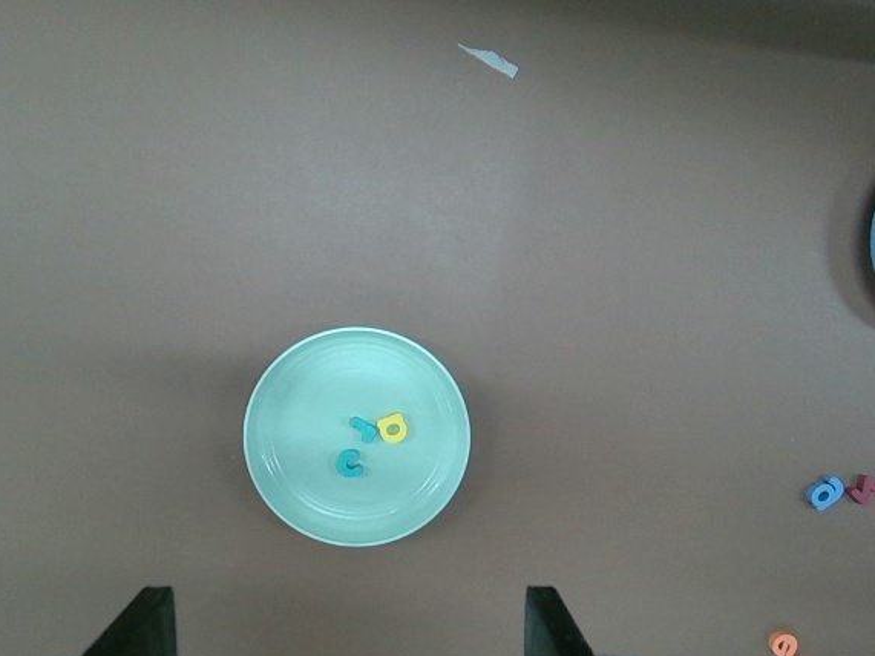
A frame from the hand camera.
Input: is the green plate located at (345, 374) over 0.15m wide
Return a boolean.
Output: true
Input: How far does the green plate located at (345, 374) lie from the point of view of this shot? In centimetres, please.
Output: Close to 52.7cm.
